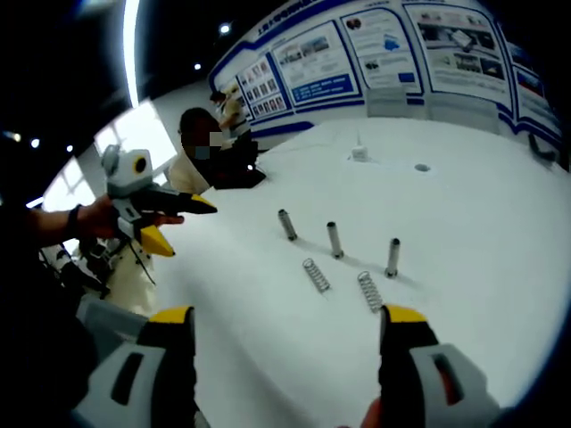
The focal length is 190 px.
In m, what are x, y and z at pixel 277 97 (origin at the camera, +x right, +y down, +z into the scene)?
(-0.187, -2.007, 2.563)

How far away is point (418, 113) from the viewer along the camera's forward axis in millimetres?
1343

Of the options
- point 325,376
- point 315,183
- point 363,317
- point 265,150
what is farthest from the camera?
point 265,150

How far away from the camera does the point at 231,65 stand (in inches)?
101.81

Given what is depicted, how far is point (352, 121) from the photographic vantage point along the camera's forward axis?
0.874 m

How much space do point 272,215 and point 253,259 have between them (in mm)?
117

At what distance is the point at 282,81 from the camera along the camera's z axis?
225.3 centimetres

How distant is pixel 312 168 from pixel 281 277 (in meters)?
0.350

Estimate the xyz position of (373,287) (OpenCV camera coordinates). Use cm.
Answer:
(9.8, 7.7, 19.1)

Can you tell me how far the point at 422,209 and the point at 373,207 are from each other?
9.0 centimetres

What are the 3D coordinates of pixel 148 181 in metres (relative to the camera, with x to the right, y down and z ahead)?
(-0.214, -0.061, 0.223)

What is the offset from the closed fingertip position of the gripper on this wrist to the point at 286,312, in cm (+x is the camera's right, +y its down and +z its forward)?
(-0.6, 4.9, 8.3)

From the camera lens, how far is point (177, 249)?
1.379 feet

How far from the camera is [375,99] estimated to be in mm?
1424

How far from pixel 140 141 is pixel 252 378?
14.916 feet

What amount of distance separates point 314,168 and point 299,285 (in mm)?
367

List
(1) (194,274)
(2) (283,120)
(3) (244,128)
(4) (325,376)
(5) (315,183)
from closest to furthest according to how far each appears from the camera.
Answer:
(4) (325,376) < (1) (194,274) < (5) (315,183) < (3) (244,128) < (2) (283,120)

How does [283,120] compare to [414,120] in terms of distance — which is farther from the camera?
[283,120]

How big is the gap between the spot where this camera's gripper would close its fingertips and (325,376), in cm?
9.6

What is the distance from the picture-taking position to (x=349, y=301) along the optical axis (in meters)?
0.193

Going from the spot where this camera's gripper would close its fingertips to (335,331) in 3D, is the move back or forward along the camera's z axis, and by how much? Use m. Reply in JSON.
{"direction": "forward", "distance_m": 0.046}

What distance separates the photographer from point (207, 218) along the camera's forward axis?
0.498 metres

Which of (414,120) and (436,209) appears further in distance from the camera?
(414,120)

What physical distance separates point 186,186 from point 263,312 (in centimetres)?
83.0

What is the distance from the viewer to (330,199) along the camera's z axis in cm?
36.7

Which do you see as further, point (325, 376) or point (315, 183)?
point (315, 183)

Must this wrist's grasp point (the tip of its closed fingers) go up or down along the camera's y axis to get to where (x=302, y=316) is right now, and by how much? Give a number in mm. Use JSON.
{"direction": "down", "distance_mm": 49}
